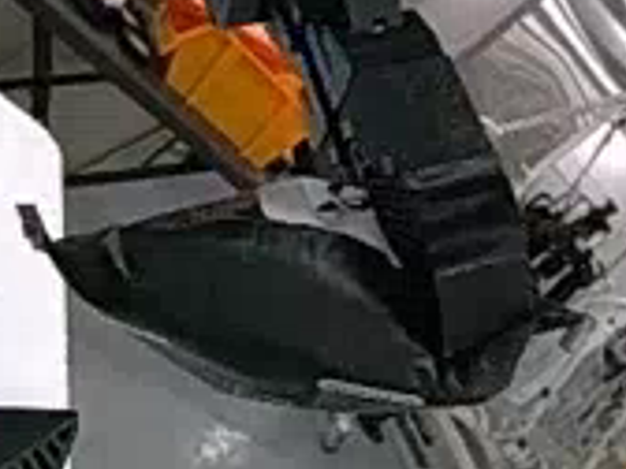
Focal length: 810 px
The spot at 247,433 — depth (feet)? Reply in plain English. Around 8.7 feet.
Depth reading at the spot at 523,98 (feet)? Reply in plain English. The depth is 19.5 feet.
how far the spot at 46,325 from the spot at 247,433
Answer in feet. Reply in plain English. About 6.8 feet apart.
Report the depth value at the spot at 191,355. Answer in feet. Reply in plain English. The depth is 0.6 feet.
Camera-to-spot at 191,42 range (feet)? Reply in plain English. The camera is 4.8 feet from the spot at 191,42.
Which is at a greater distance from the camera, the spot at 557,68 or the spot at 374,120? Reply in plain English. The spot at 557,68, I'd say.
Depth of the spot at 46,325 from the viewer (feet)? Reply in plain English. Approximately 2.1 feet.
